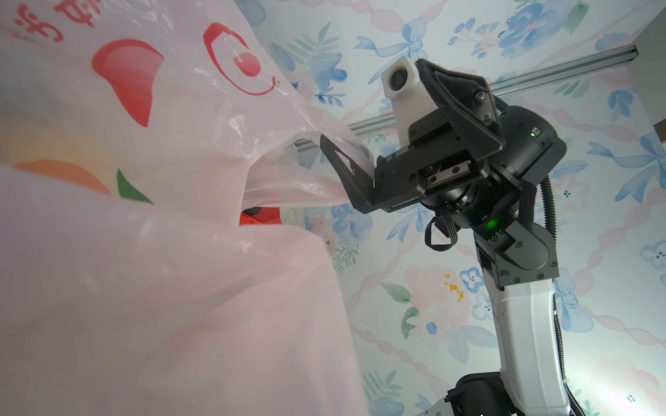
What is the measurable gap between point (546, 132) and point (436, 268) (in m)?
0.568

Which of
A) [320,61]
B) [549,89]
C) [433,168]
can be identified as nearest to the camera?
[433,168]

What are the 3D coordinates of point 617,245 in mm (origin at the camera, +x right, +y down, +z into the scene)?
(698, 87, 682)

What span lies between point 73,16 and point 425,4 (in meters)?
0.606

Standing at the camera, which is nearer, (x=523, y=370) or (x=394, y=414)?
(x=523, y=370)

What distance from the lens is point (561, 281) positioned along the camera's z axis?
691 millimetres

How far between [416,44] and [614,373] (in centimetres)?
84.8

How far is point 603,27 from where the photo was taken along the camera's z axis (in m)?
0.681

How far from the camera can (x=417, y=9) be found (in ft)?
1.814

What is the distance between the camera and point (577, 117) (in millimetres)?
769

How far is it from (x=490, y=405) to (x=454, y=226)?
258 mm

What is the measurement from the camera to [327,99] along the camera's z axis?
75.4 cm

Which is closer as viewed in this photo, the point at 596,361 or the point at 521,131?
the point at 521,131

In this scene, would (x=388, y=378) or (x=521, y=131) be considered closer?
(x=521, y=131)

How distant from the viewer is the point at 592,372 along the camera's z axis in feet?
2.092

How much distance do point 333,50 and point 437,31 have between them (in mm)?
235

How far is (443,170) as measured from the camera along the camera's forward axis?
9.42 inches

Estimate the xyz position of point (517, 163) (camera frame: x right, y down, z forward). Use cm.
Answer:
(17.6, -4.0, 26.2)

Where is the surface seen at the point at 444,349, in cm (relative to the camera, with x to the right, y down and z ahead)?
(30.2, 36.1, 71.8)

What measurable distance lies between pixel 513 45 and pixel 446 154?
66.4 cm

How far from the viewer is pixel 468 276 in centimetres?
74.3

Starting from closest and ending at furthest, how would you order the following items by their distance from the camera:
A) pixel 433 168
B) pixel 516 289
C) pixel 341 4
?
pixel 433 168 < pixel 516 289 < pixel 341 4

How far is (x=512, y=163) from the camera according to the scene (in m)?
0.262
